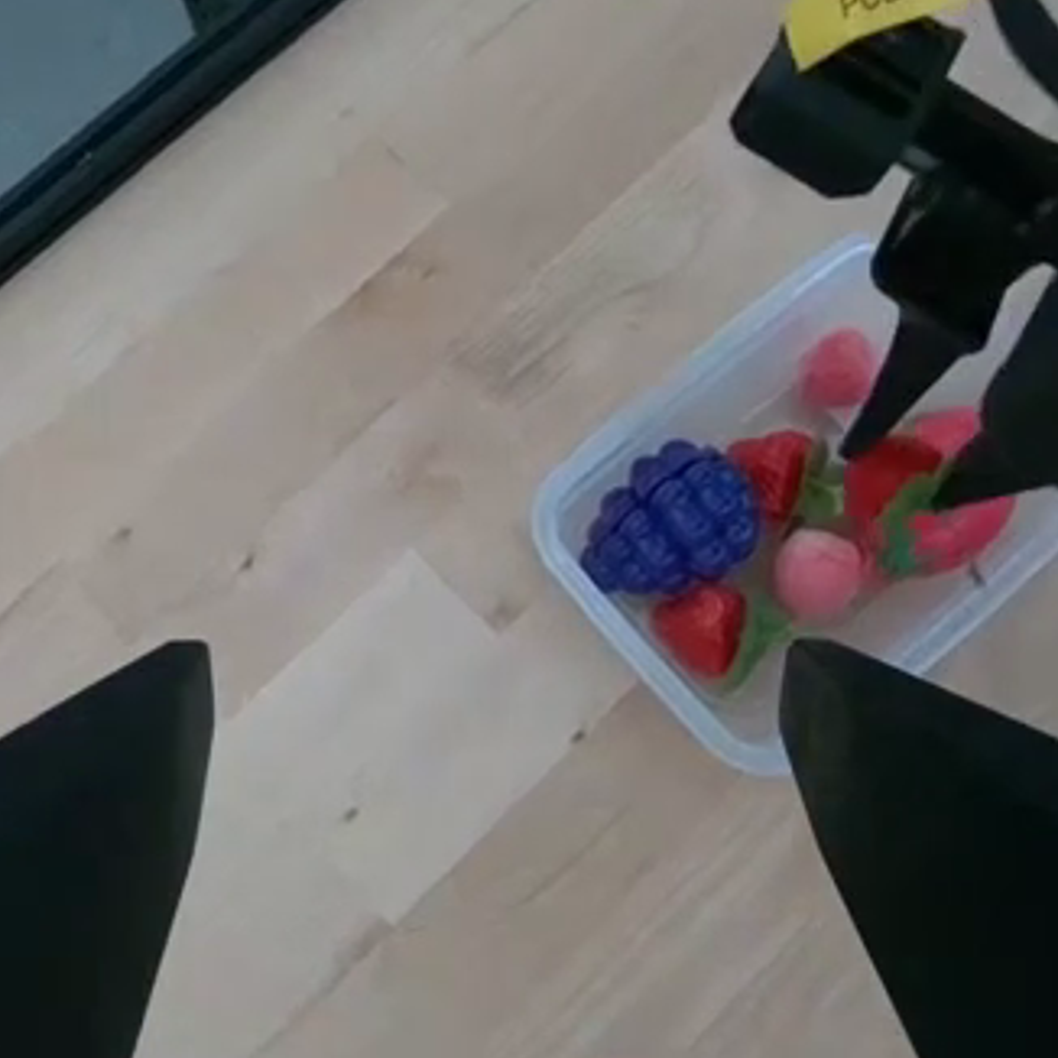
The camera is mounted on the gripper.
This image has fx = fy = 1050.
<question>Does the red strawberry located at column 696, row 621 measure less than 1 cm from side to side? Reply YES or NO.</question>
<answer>NO</answer>
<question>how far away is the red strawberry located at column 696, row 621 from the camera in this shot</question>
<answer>35.6 cm</answer>
